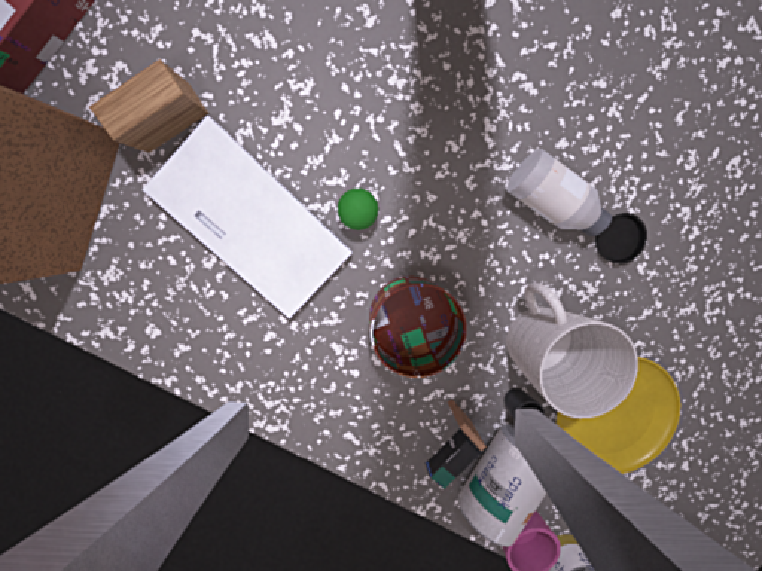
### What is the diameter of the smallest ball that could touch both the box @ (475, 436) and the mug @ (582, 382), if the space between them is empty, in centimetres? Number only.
8.1

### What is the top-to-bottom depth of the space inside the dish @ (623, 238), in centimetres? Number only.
0.7

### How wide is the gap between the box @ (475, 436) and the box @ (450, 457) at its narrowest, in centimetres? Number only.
0.9

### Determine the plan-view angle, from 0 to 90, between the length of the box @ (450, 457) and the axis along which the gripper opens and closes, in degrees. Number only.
48

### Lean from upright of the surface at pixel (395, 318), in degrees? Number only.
90

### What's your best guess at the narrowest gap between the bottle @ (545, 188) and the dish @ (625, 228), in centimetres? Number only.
1.5

